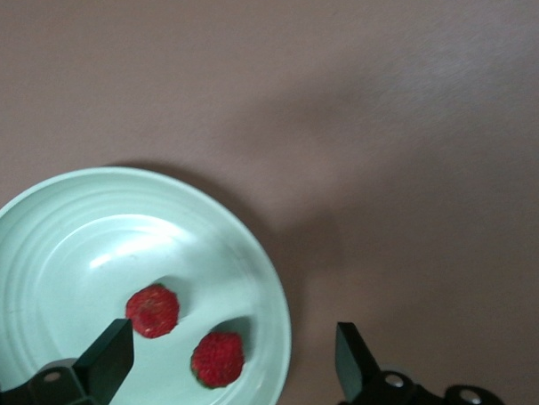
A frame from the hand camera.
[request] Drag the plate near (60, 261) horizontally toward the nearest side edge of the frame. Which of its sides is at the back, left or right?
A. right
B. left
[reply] A
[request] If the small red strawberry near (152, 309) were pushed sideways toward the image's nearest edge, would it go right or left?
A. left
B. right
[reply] A
